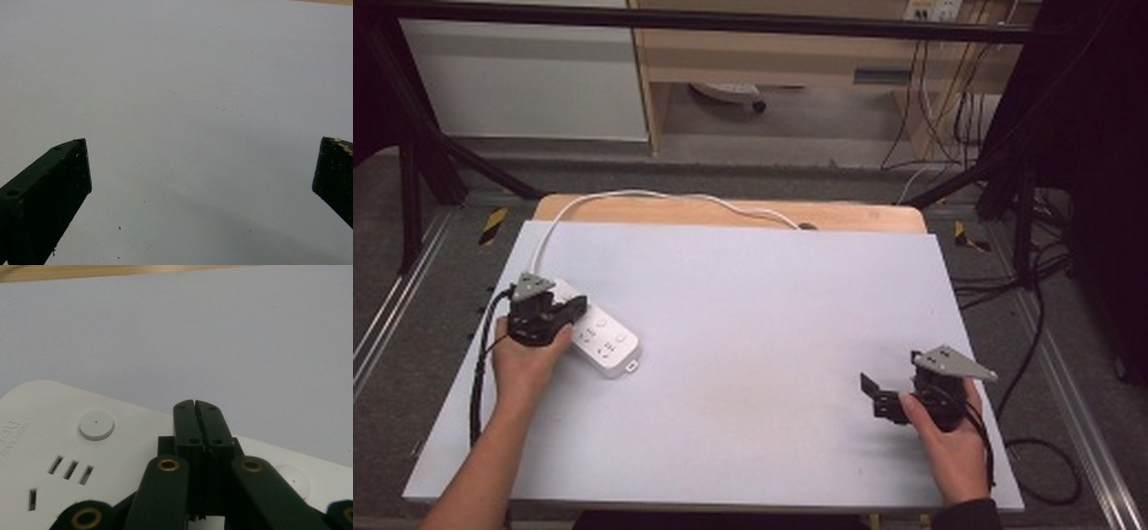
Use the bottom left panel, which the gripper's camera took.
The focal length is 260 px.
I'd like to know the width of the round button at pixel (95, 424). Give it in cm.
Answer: That'd be about 1.4 centimetres.
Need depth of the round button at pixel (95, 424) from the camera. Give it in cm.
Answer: 11.0 centimetres or so.
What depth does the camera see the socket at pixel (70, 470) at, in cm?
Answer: Roughly 10.0 centimetres.
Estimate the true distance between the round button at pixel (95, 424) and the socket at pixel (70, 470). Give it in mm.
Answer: My estimate is 21 millimetres.
